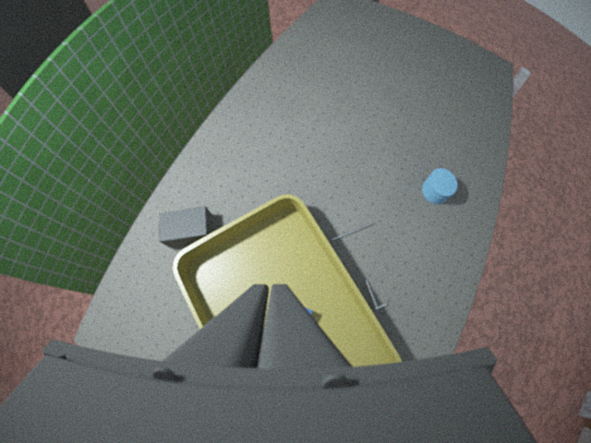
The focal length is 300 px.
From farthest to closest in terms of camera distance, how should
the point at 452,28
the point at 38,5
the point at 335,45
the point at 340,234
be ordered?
the point at 452,28 → the point at 38,5 → the point at 335,45 → the point at 340,234

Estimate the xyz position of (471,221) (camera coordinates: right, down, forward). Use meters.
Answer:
(0.287, -0.001, 0.427)

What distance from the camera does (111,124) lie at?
53.0cm

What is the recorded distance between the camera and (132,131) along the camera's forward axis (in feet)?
1.971

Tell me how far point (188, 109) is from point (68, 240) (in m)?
0.470

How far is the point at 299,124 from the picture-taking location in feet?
1.616

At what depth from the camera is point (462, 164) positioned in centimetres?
46.0

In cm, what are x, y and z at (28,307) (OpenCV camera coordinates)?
(-172.5, 55.7, 131.3)

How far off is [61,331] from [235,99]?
1701 mm

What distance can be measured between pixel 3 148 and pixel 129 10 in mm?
344

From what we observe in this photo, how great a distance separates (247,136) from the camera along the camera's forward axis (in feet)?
1.602

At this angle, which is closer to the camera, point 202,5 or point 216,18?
point 202,5

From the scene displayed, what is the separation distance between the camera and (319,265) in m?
0.412

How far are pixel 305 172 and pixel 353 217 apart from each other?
10.4cm

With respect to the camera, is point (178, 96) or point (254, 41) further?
point (254, 41)

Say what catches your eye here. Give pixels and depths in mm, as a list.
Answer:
- hex key (372, 297): 394 mm
- cylinder (440, 185): 410 mm
- tray (287, 259): 416 mm
- box (185, 226): 403 mm

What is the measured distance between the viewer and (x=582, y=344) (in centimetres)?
111.8

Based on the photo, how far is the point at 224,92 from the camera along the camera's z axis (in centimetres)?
87.1
